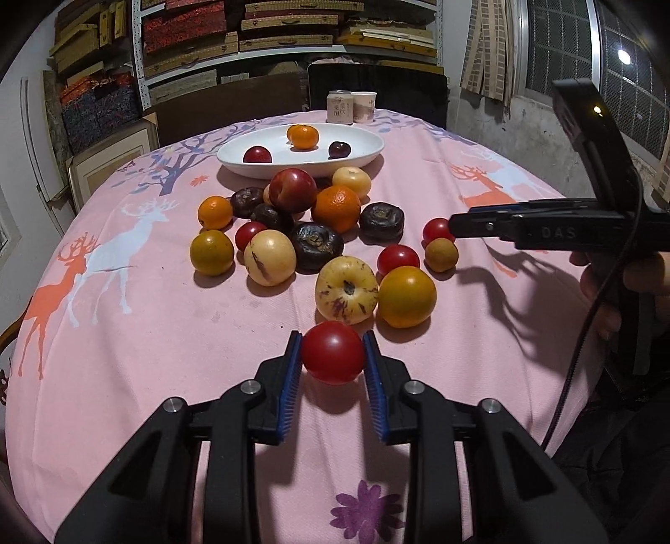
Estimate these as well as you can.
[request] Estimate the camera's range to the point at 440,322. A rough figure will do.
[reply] About 16 centimetres.
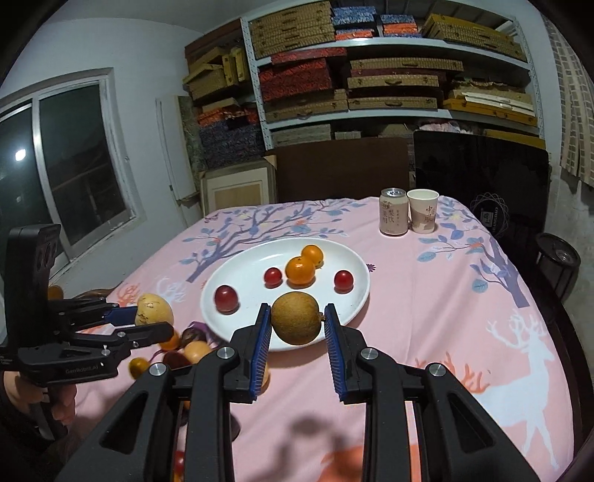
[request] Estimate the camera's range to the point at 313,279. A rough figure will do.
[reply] About 37 centimetres.
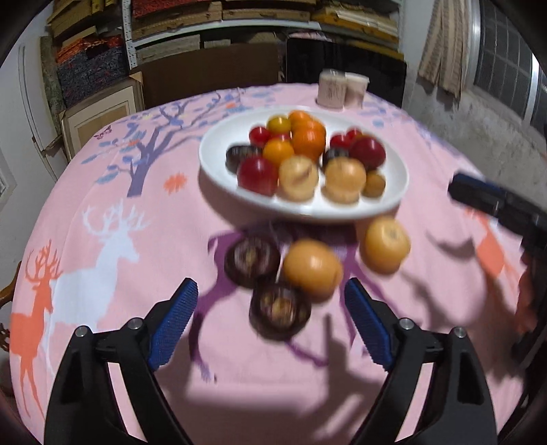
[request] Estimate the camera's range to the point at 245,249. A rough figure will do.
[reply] About 15 centimetres.
